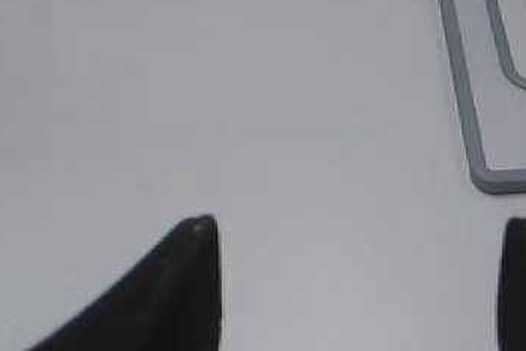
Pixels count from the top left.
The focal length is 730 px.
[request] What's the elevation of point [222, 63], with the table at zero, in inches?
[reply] 0 in
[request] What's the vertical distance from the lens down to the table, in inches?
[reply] 13 in
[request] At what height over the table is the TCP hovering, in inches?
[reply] 9 in
